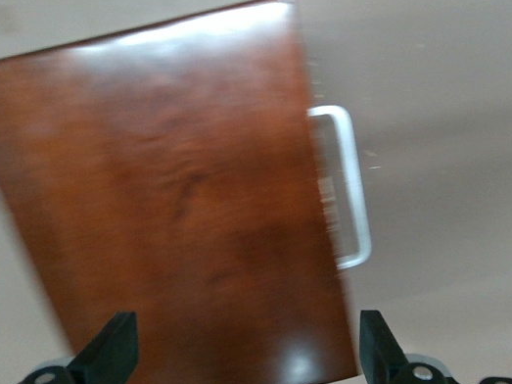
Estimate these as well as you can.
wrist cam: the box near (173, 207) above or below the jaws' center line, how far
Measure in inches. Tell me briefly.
Jog 1.1 inches up.
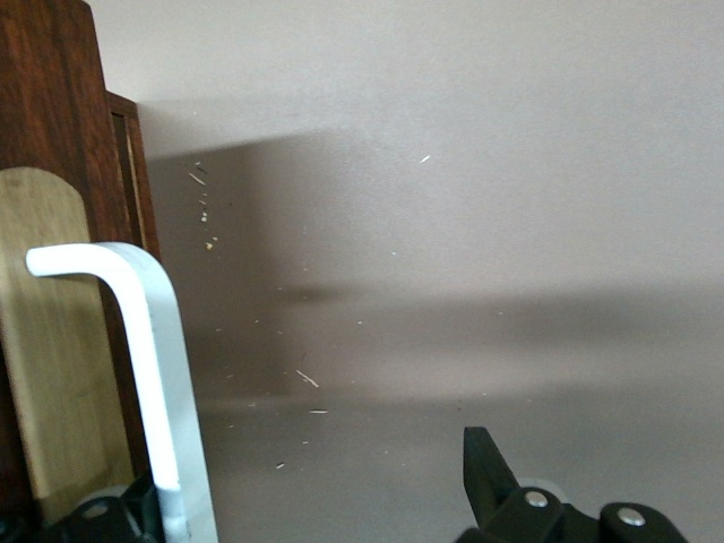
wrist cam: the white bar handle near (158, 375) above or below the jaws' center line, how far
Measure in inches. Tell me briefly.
Jog 1.7 inches up.
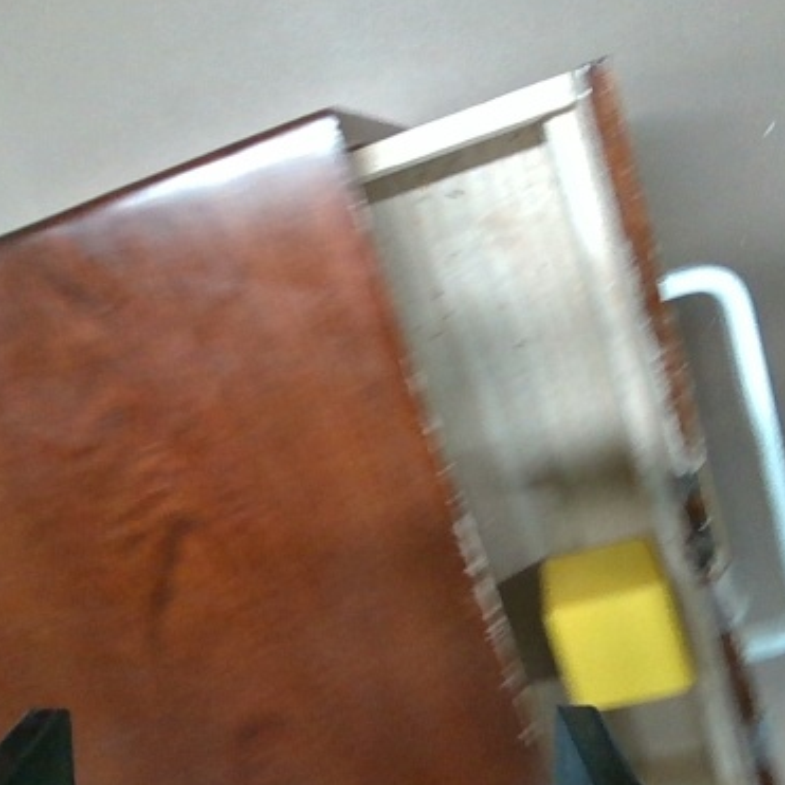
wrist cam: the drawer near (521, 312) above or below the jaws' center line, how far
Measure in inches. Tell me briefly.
Jog 3.7 inches up.
